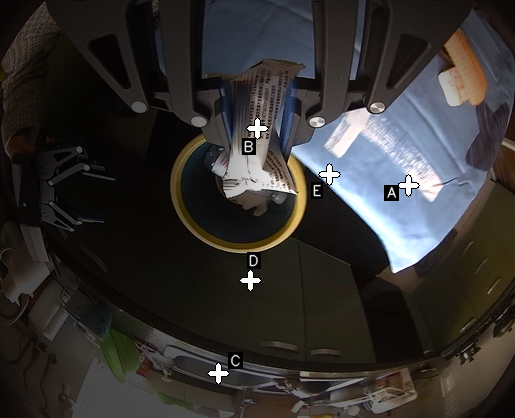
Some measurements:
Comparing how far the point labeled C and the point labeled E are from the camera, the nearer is the point labeled E.
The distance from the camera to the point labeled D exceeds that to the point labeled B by 587 mm.
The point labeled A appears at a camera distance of 234 mm.
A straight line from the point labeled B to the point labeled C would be 974 mm long.
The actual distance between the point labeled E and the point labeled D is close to 541 mm.
